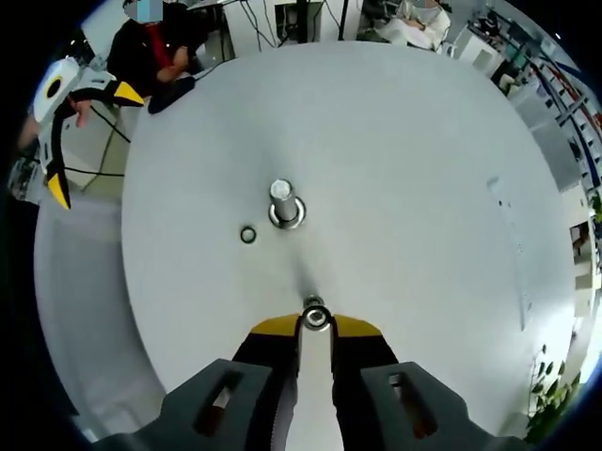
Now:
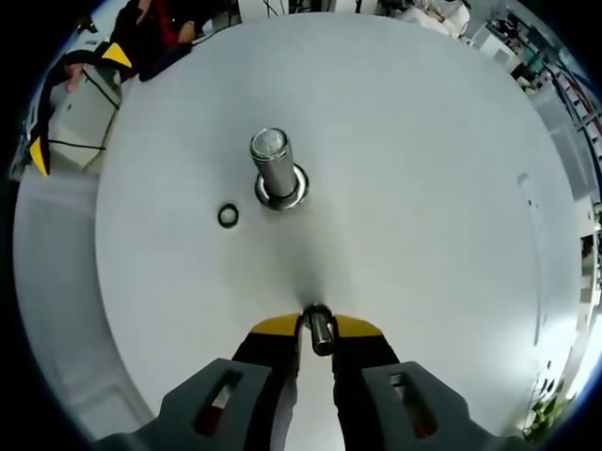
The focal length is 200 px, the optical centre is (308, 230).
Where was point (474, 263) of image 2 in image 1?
[446, 261]
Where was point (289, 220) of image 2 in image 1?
[294, 237]
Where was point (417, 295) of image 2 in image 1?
[395, 288]
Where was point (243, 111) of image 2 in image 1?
[250, 149]
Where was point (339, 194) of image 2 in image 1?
[329, 216]
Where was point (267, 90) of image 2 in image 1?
[268, 129]
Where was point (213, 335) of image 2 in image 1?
[238, 329]
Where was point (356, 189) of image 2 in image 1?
[343, 210]
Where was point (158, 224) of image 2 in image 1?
[186, 243]
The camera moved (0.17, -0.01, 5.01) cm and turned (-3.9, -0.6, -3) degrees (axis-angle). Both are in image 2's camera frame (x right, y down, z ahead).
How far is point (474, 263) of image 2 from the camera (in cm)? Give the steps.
In image 1: (446, 261)
Lens distortion: too large to triangulate
Depth ~ 13.9 cm
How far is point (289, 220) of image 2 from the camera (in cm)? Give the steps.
In image 1: (294, 237)
Lens distortion: small
Without the rotation = (294, 237) rotated by (3.9, 0.6, 3) degrees = (296, 223)
Disparity in x = 296 - 289 = 7 px, too small to triangulate
Depth ~ 14.3 cm
